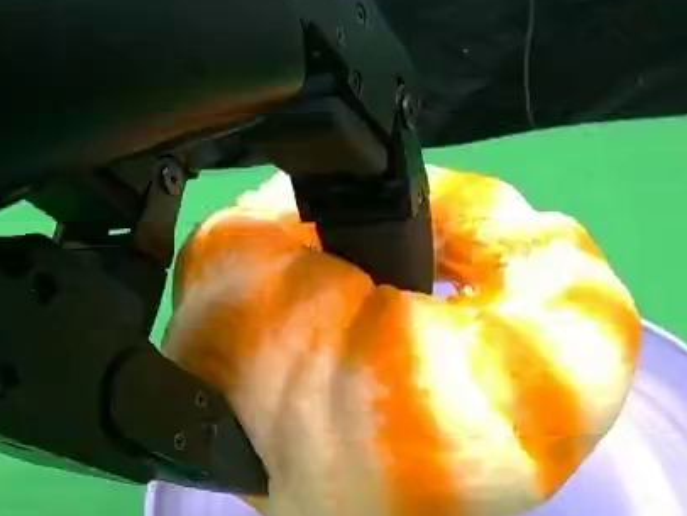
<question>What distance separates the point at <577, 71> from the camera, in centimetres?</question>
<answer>79.4 cm.</answer>
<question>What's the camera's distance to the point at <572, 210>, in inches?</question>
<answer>About 15.5 in from the camera.</answer>
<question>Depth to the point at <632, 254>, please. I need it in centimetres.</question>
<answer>34.9 cm from the camera.</answer>
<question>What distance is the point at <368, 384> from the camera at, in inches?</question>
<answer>5.0 in, roughly.</answer>
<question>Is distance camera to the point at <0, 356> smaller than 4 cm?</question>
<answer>No.</answer>
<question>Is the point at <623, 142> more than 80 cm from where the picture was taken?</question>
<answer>No.</answer>
